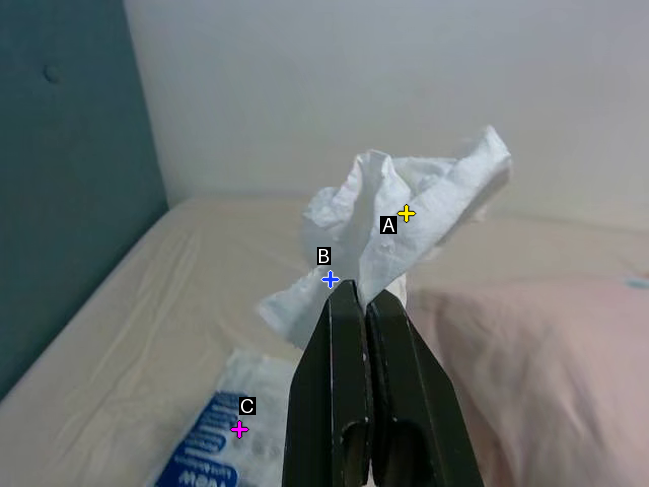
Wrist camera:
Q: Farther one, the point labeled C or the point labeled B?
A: The point labeled C
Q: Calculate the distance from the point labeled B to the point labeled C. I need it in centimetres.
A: 40.7 cm
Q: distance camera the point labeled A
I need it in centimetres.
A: 10.3 cm
